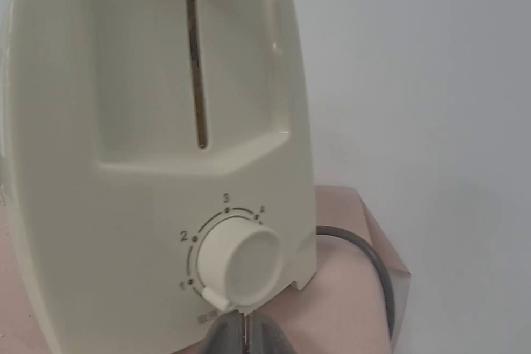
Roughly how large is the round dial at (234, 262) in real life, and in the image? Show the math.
Real size ≈ 2.9 cm
Endpoints: (198, 270), (281, 254)
Size in the image = sqrt((281 - 198)^2 + (270 - 254)^2) = 85 px
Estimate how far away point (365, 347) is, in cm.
9.4
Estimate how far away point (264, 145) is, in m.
0.112
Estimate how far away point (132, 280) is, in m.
0.077
